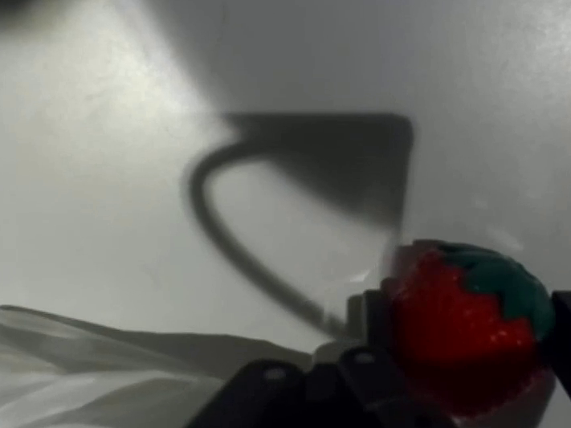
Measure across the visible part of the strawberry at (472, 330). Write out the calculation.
Actual span ≈ 4.2 cm
Edge pixels: (406, 271), (529, 380)
Span in the image = √((529 − 406)² + (380 − 271)²) = 164 px
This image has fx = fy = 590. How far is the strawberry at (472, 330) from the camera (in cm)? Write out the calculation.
Distance from the camera = focal length × actual span ÷ span in the image = 590 × 4.2 ÷ 164 = 15.1 cm
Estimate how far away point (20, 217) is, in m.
0.174
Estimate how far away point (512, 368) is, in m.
0.147
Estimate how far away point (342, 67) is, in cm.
16.6
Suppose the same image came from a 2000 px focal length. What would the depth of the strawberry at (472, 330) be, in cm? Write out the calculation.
Distance from the camera = focal length × actual span ÷ span in the image = 2000 × 4.2 ÷ 164 = 51.2 cm
